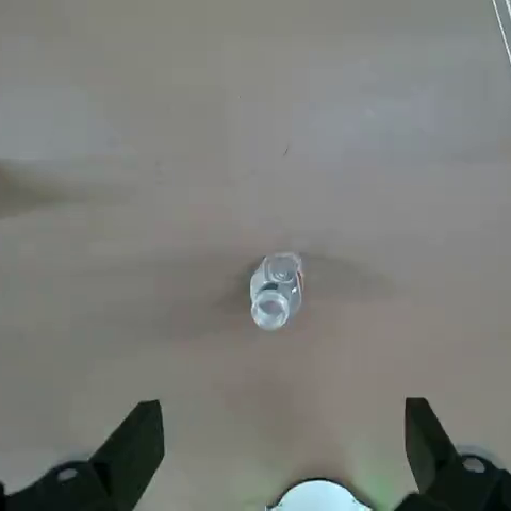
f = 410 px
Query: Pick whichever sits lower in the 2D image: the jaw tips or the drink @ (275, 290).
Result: The jaw tips.
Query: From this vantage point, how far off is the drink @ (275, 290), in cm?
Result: 46 cm.
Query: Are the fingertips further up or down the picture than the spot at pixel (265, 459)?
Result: Up.
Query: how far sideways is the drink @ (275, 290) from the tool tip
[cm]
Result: 3 cm left.
